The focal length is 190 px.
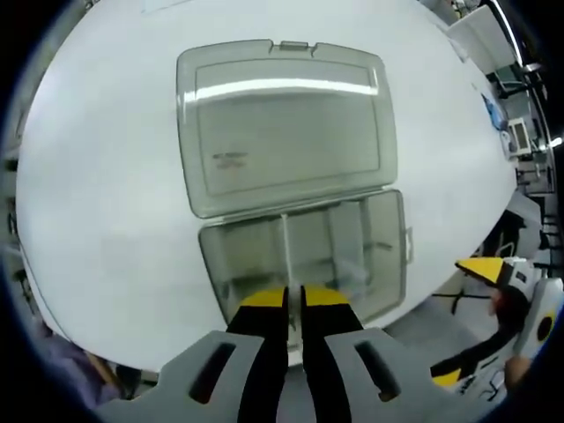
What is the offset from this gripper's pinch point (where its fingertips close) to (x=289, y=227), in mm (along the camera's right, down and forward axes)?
(2, -30, 47)

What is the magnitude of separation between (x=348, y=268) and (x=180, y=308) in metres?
0.18

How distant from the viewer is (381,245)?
6.86 inches

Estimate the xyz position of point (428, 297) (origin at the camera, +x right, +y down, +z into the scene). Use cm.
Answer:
(23.7, 15.6, 22.4)

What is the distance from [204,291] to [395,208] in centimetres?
19.3

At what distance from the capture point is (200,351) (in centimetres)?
4.6

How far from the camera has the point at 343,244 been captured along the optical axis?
183 millimetres

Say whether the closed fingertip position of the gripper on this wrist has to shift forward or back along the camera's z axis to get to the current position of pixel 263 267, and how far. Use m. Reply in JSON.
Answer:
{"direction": "forward", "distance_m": 0.041}

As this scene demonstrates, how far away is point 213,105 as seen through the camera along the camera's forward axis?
0.10 m

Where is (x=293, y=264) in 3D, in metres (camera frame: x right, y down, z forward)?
(0.003, 0.056, 0.172)

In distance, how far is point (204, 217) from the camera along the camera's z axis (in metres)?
0.11

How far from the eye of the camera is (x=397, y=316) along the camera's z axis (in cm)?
20.8

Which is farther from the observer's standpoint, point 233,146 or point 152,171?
point 152,171

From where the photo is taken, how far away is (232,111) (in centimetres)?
11.0

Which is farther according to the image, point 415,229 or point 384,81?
point 415,229

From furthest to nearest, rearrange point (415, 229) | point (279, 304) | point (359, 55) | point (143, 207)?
point (415, 229) > point (143, 207) > point (359, 55) > point (279, 304)

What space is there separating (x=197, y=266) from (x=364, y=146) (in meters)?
0.18

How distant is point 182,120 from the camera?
0.10 meters

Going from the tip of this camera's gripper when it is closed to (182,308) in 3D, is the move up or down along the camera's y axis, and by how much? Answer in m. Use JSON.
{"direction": "down", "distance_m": 0.055}

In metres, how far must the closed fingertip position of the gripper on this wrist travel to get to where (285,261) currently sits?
0.05

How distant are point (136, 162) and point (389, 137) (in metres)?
0.24

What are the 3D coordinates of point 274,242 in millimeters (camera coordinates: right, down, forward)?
(-14, 34, 168)

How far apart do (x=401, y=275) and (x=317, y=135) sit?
0.15 metres

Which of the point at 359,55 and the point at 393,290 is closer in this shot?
the point at 359,55

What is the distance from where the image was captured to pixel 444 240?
0.23 meters

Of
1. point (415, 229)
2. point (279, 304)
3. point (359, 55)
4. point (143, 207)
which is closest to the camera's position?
point (279, 304)

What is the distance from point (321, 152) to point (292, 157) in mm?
22
